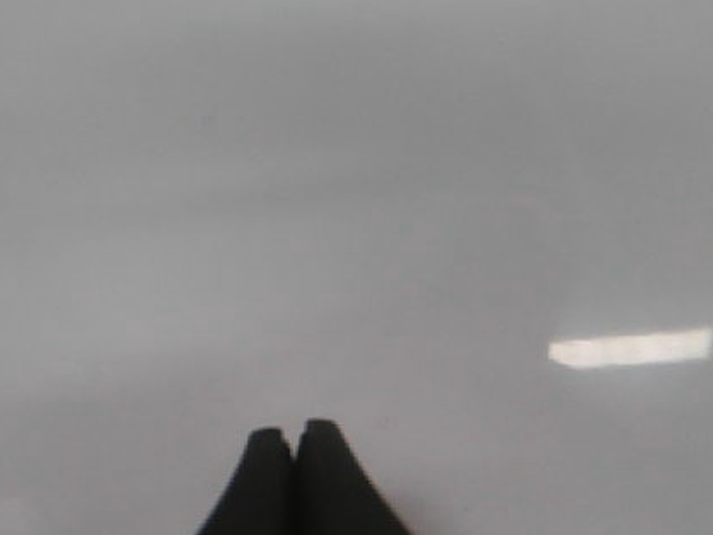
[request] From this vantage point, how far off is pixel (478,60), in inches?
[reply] 6.4 in
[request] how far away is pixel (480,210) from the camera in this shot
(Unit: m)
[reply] 0.166 m
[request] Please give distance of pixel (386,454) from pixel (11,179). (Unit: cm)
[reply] 9.9 cm
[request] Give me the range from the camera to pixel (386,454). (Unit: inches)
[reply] 6.7 in
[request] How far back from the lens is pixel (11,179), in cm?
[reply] 17.6 cm
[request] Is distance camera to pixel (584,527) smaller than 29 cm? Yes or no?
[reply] yes
